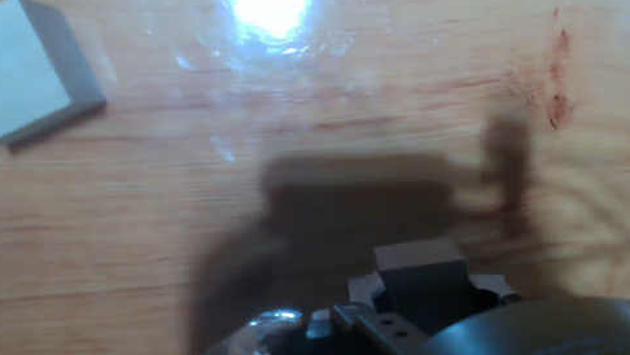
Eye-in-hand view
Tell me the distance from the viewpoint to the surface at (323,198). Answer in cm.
30.9 centimeters

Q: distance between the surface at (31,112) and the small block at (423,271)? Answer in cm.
17.7 centimeters

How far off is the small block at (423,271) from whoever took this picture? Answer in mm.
161 millimeters

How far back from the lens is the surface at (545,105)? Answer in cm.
30.8 centimeters

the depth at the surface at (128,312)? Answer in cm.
31.2 centimeters

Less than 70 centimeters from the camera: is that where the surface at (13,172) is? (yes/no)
yes

